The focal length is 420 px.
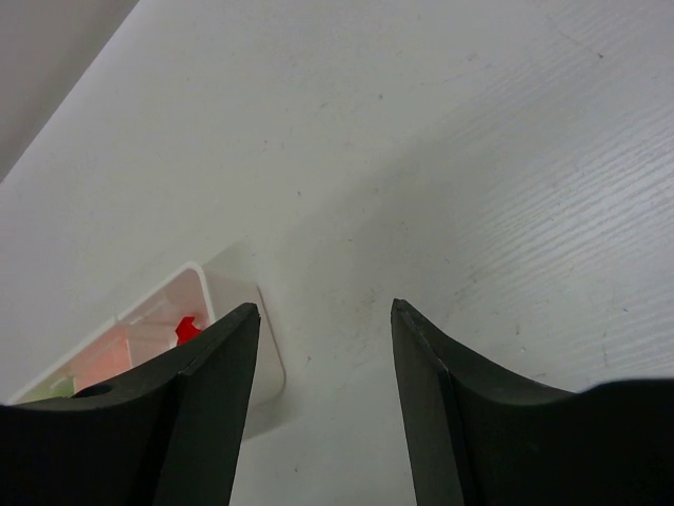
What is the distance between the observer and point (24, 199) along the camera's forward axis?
575mm

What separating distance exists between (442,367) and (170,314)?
0.28 meters

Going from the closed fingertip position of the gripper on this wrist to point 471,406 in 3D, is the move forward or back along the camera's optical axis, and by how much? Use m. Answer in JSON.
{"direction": "back", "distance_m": 0.089}

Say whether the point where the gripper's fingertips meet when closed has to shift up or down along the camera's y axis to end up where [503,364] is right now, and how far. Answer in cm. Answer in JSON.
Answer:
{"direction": "down", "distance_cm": 3.6}

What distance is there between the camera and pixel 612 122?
201 millimetres

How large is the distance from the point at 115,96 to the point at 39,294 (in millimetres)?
261

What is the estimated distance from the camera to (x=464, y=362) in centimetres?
8.9

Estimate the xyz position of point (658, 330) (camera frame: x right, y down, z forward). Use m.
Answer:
(0.141, 0.033, 0.181)

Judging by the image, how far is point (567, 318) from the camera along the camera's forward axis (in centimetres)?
20.1

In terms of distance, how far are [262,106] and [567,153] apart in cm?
22.9

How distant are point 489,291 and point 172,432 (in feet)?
0.61

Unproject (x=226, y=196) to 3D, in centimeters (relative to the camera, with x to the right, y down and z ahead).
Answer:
(-9.3, -4.9, 34.6)

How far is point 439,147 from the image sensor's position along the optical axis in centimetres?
24.9

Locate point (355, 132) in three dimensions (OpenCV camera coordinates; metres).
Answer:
(0.011, -0.084, 0.284)

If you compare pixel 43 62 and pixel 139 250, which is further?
pixel 43 62

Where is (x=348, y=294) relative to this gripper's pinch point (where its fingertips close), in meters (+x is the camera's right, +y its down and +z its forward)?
(0.011, 0.006, 0.120)

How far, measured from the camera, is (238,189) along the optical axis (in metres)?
0.34

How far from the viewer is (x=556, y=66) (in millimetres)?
219

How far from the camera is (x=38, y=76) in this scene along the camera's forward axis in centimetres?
53.2

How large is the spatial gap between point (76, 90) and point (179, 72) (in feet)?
0.73

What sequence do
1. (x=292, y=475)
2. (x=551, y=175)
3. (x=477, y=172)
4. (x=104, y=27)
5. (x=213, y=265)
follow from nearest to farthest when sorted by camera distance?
(x=551, y=175) → (x=477, y=172) → (x=292, y=475) → (x=213, y=265) → (x=104, y=27)

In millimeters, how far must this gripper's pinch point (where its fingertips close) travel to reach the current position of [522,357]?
119

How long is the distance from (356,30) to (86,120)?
0.39 m

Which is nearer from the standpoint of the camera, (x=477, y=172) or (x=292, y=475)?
(x=477, y=172)

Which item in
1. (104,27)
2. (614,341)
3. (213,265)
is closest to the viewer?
(614,341)

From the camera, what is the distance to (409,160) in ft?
0.85
